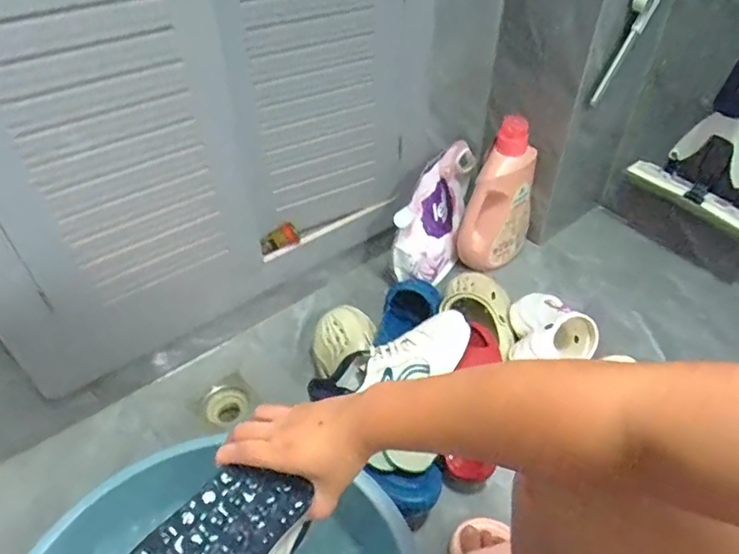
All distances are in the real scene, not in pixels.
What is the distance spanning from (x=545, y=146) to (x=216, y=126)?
733mm

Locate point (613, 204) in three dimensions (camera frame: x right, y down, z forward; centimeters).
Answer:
(58.9, -17.6, 129.4)

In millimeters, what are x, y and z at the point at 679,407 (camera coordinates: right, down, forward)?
(166, 70, 285)

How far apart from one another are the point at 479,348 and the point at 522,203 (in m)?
0.422

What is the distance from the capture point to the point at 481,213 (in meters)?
1.101

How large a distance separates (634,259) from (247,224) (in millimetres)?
858

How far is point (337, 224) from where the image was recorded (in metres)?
1.109

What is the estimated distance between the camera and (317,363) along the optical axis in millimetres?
1002

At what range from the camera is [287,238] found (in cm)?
104.5

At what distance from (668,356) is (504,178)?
20.34 inches

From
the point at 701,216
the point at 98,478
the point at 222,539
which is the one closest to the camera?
the point at 222,539

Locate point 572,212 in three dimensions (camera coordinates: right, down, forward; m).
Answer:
(0.483, -0.154, 1.285)

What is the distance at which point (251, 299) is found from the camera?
41.47 inches

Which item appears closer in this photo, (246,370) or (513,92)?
(246,370)

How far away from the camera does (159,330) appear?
0.954m

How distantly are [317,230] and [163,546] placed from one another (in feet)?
2.284

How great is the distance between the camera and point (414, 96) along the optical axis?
105.7 cm

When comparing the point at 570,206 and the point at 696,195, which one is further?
the point at 570,206

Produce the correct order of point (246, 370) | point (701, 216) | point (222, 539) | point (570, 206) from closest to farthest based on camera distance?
1. point (222, 539)
2. point (246, 370)
3. point (701, 216)
4. point (570, 206)

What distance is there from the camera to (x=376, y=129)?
1.063 metres

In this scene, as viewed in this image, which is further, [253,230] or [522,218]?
[522,218]

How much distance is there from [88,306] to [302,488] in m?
0.501

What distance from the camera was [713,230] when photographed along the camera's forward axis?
44.82 inches
